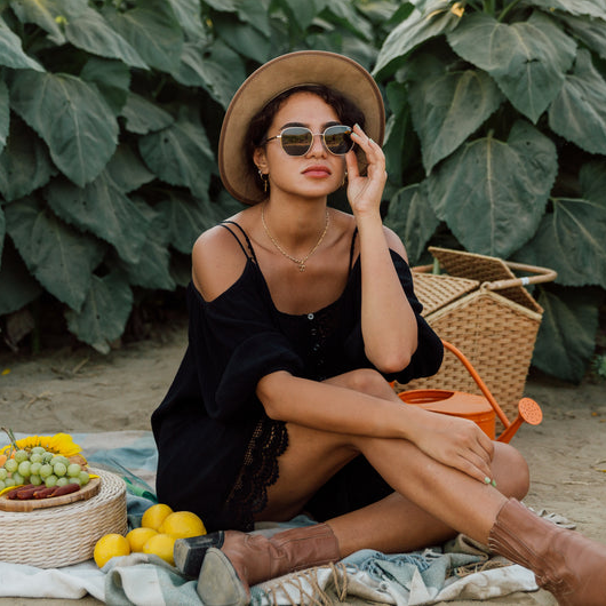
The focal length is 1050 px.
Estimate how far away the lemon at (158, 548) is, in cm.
259.6
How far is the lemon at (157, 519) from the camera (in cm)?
278.1
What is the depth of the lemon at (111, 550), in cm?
258.8
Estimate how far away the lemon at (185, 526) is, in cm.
268.8
